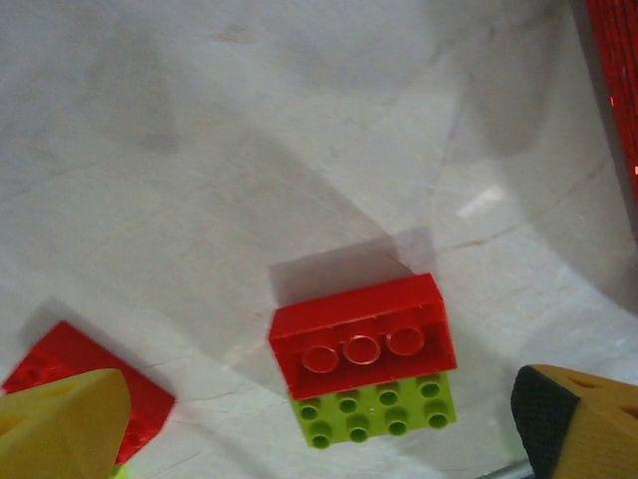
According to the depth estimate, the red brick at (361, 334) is 6in from the camera.
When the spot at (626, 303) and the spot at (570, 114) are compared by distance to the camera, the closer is the spot at (570, 114).
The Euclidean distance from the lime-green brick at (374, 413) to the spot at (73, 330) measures 5in.
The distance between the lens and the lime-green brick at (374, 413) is 6in.
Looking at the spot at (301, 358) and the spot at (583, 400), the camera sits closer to the spot at (583, 400).
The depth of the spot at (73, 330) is 7in.
